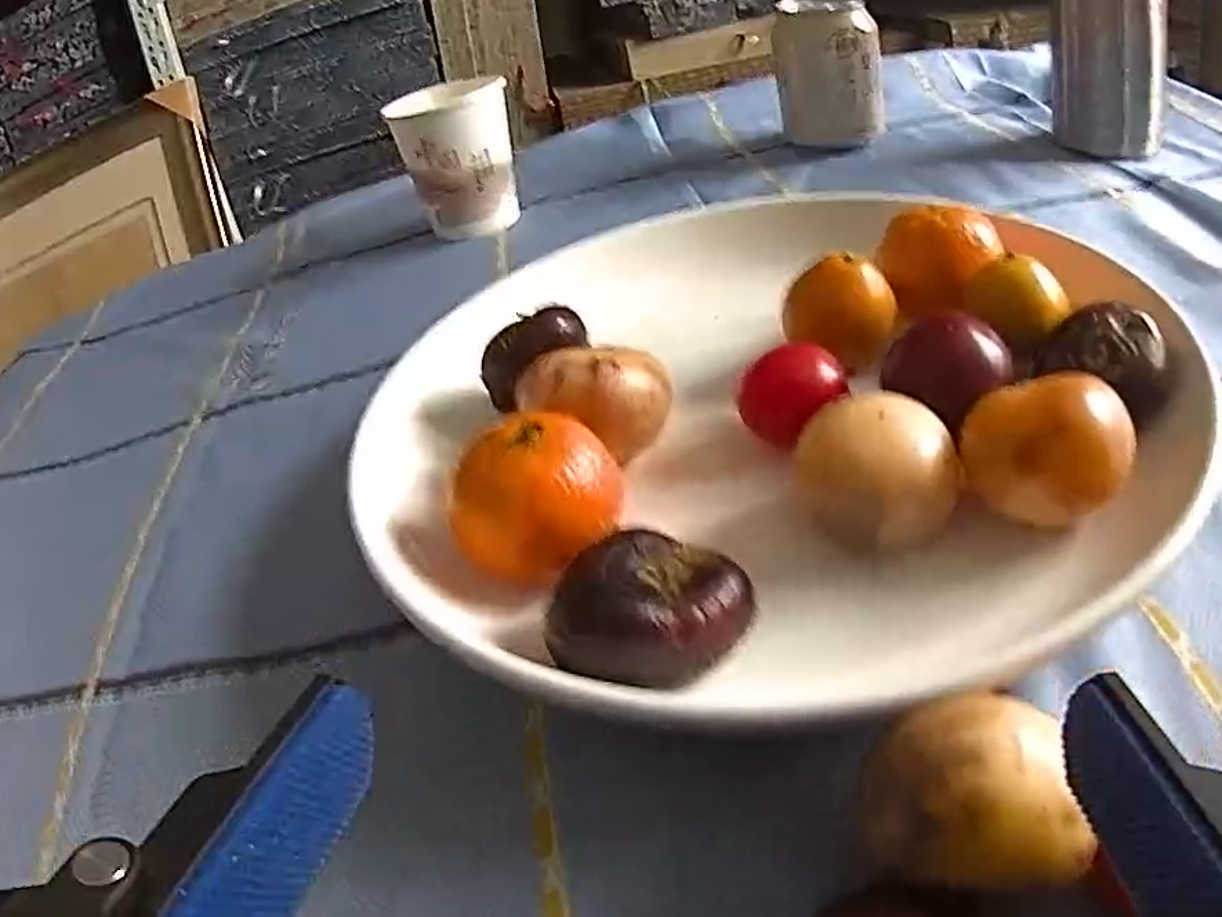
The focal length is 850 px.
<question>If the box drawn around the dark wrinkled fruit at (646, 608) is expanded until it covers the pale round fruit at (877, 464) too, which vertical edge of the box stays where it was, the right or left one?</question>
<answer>Left</answer>
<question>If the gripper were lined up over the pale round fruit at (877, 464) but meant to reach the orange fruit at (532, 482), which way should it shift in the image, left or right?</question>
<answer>Left</answer>
